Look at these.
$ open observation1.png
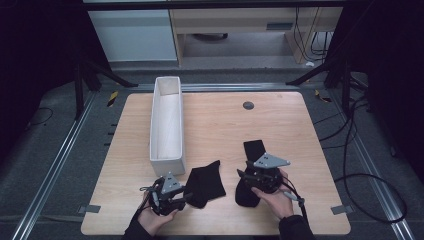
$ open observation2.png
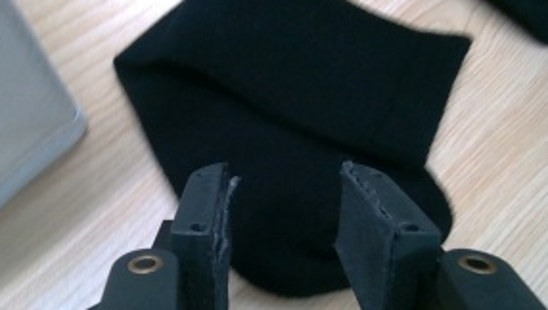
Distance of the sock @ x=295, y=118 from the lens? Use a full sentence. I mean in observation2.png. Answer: The camera is separated from the sock @ x=295, y=118 by 16.1 centimetres.
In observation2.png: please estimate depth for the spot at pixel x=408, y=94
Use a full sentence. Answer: The spot at pixel x=408, y=94 lies at roughly 17.3 centimetres from the camera.
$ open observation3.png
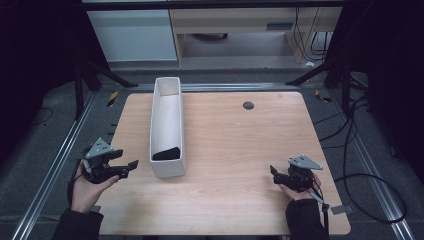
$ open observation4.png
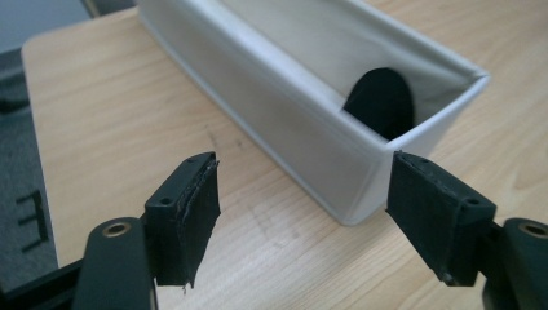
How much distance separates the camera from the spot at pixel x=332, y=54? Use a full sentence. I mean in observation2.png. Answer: The z-distance from the camera to the spot at pixel x=332, y=54 is 17.8 centimetres.
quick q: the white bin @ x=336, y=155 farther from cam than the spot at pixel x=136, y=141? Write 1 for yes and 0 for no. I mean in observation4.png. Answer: 0
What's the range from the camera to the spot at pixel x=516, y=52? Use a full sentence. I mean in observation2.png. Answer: The camera sees the spot at pixel x=516, y=52 at a depth of 19.4 centimetres.
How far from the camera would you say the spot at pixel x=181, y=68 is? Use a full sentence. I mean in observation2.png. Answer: The z-distance from the camera to the spot at pixel x=181, y=68 is 16.4 centimetres.
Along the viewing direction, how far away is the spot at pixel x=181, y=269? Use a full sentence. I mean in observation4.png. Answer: From the lens, the spot at pixel x=181, y=269 is about 7.2 centimetres away.
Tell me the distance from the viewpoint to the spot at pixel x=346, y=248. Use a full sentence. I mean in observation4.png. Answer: The z-distance from the camera to the spot at pixel x=346, y=248 is 21.5 centimetres.
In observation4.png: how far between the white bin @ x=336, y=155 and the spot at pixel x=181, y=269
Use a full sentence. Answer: From the white bin @ x=336, y=155 to the spot at pixel x=181, y=269 it is 12.8 centimetres.
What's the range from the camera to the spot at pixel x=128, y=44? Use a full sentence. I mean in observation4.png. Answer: The range from the camera to the spot at pixel x=128, y=44 is 35.9 centimetres.
